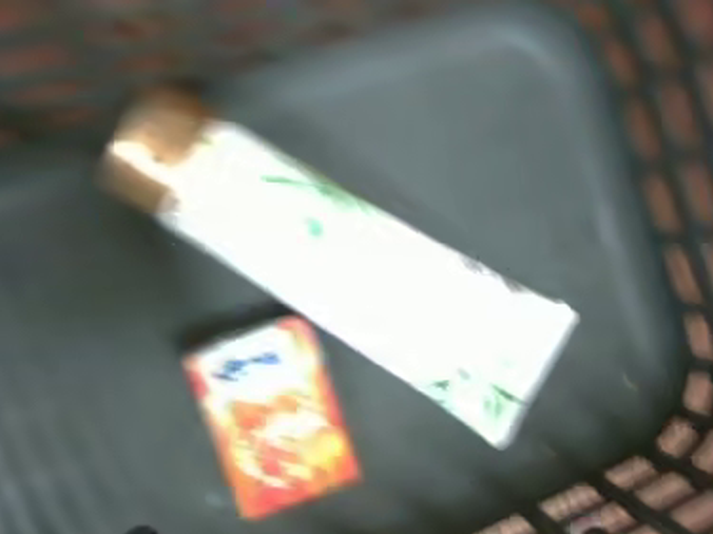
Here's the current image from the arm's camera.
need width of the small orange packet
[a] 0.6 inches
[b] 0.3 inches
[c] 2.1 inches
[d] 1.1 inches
[c]

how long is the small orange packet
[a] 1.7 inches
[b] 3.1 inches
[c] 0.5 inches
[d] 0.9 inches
[b]

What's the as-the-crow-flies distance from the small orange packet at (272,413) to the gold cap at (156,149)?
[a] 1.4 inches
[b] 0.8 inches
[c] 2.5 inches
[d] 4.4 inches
[d]

